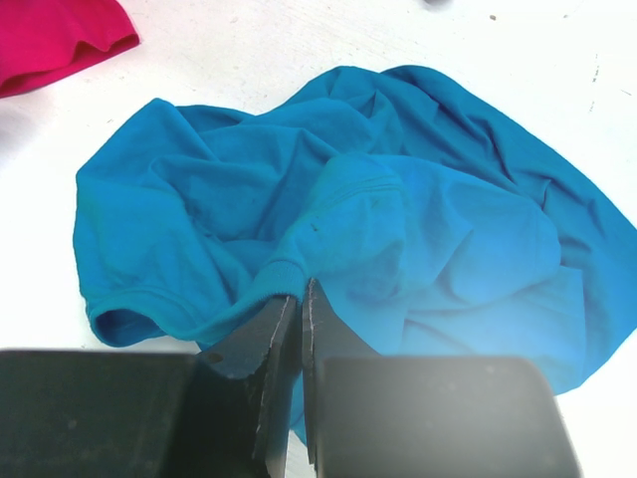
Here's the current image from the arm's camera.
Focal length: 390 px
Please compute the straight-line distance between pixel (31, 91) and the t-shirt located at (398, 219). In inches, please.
Around 13.8 inches
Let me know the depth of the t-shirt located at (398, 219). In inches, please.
Around 8.8 inches
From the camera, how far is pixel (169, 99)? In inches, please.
Around 13.7 inches
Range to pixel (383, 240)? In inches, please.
Around 8.4 inches
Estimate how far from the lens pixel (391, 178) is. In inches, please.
Around 9.0 inches
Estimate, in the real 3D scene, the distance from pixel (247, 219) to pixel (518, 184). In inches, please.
Around 8.8 inches
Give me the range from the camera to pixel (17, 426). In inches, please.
Around 1.2 inches
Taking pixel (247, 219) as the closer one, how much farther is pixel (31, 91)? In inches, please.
Around 2.4 inches
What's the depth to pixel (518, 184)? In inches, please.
Around 12.7 inches
